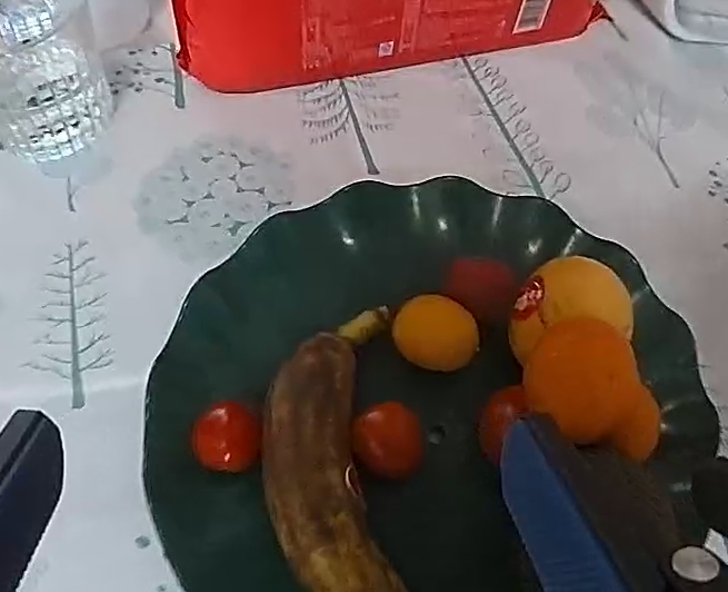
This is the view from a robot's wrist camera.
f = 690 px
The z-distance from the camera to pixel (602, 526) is 9 centimeters.
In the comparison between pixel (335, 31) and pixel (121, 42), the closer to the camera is pixel (335, 31).
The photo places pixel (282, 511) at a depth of 24 centimeters.
